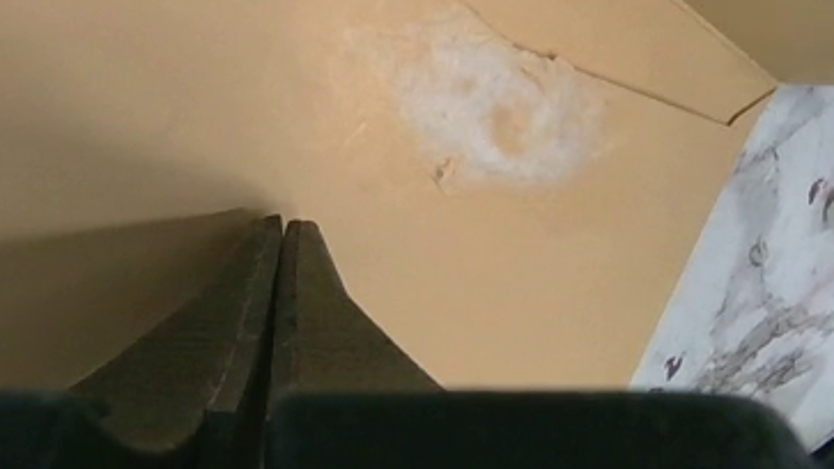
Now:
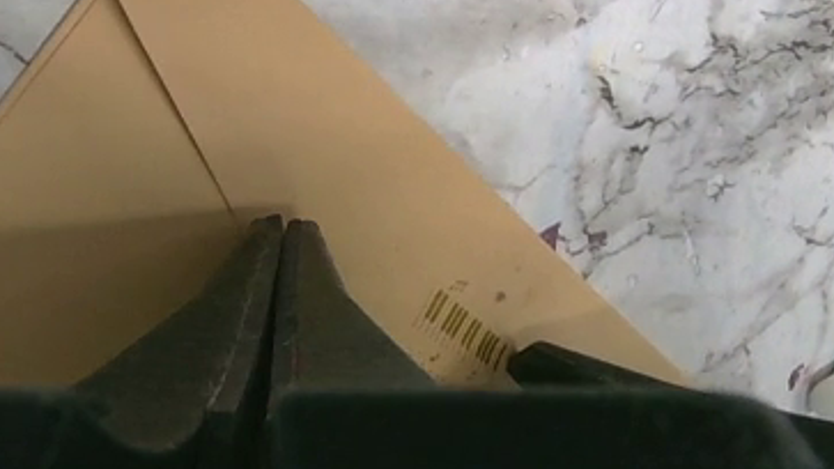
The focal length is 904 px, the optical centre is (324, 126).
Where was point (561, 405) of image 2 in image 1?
on the gripper
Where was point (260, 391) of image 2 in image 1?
on the gripper
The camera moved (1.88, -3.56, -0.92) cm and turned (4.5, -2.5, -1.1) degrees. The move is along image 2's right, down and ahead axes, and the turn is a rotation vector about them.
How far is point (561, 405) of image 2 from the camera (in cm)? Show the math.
Match in image 1: it moves with the camera, so can't triangulate
Depth by eye ≈ 3.4 cm
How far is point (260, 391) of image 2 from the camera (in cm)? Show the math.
Match in image 1: it moves with the camera, so can't triangulate
Depth by eye ≈ 8.5 cm
